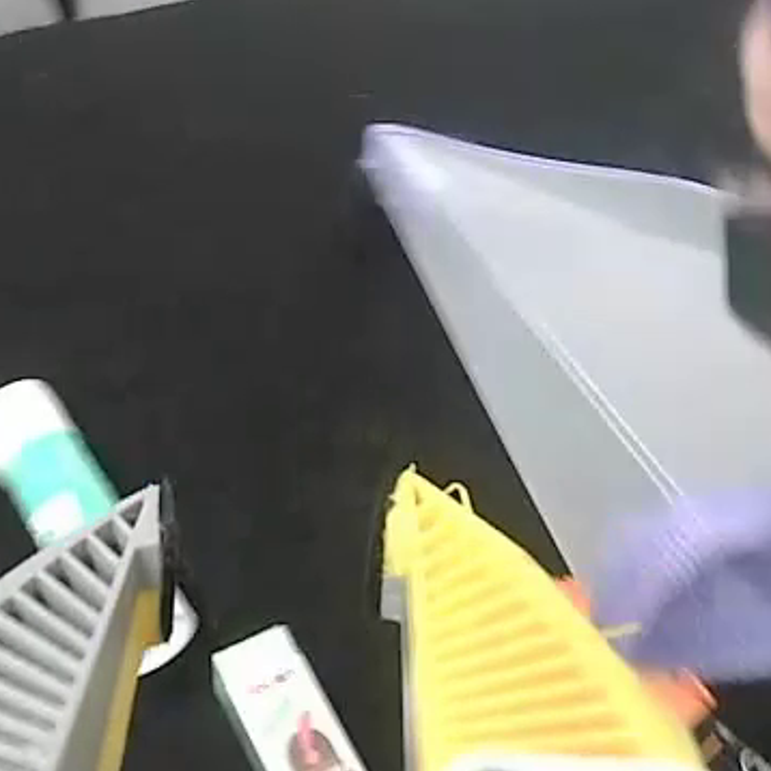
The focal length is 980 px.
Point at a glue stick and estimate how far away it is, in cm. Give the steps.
Pixel: (37, 453)
Edge pixels: (1, 484), (80, 436)
Span in pixels = √((80 − 1)² + (484 − 436)²) = 92 px
Physical span ≈ 2.2 cm
Depth = focal length × physical span / span in pixels = 980 × 2.2 / 92 = 23.4 cm
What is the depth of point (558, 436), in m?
0.264
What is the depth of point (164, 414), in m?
0.274
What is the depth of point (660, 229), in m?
0.327
